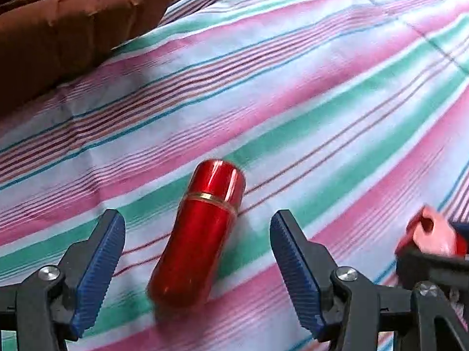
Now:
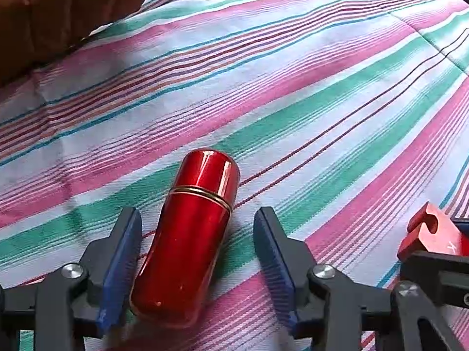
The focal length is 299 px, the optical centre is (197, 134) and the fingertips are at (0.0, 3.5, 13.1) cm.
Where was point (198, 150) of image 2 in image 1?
[209, 160]
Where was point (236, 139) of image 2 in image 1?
[248, 149]
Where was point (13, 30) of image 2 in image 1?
[40, 49]
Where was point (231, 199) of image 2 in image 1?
[237, 203]
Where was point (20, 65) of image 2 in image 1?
[47, 80]
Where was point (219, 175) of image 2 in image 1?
[226, 182]
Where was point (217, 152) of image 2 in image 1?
[225, 162]
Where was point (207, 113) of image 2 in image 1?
[223, 125]
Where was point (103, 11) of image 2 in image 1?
[123, 30]
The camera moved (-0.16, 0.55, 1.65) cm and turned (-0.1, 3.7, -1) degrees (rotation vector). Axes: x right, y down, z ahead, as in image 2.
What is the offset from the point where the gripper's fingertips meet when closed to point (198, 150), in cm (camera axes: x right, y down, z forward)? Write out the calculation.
Same point in image 1: (209, 160)
Lens distortion: small
Corrected for the turn = (209, 160) rotated by (0.1, -3.7, 1) degrees = (189, 159)
Disparity in x = 189 - 198 = -9 px, too small to triangulate
Estimated depth: about 12.4 cm
Right of the camera = (x - centre x) * depth / focal length = (198 - 197) * 12.4 / 299 = 0.0 cm
Down from the camera = (y - centre y) * depth / focal length = (150 - 134) * 12.4 / 299 = 0.7 cm
Offset = (right, down, depth) - fingertips = (0.0, 0.7, 12.4) - (0.0, 3.5, 13.1) = (0.0, -2.8, -0.7) cm
Between the fingers? no
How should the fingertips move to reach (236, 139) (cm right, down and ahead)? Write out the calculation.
Same point in image 1: (248, 149)
Lens distortion: too large to triangulate
Estimated depth: about 15.1 cm
Right of the camera = (x - centre x) * depth / focal length = (236 - 197) * 15.1 / 299 = 2.0 cm
Down from the camera = (y - centre y) * depth / focal length = (139 - 134) * 15.1 / 299 = 0.3 cm
Offset = (right, down, depth) - fingertips = (2.0, 0.3, 15.1) - (0.0, 3.5, 13.1) = (2.0, -3.2, 2.0) cm
Between the fingers? no
